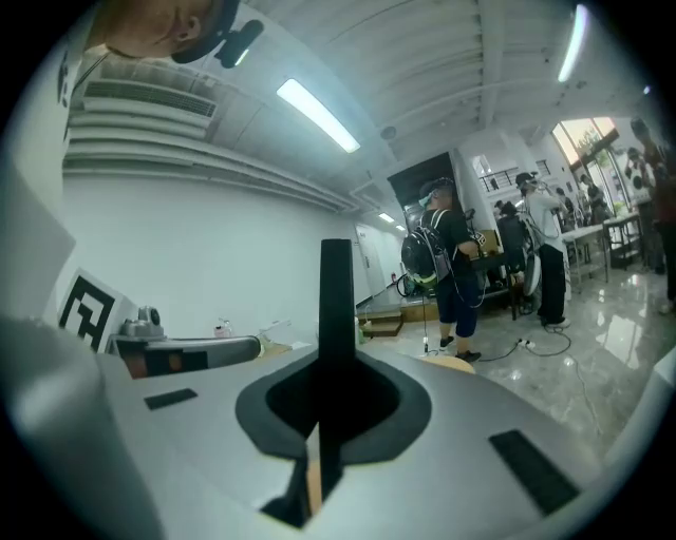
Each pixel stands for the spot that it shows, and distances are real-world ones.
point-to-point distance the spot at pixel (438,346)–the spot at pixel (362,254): 2.84 metres.
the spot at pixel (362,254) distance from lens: 4.01 metres.
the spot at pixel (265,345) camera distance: 1.07 metres.
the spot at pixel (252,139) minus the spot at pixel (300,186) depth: -0.80 metres.
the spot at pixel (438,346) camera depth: 1.50 metres.
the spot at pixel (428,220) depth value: 1.09 metres.
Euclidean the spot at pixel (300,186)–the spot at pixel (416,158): 1.92 metres.
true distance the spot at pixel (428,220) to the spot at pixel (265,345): 1.54 metres.
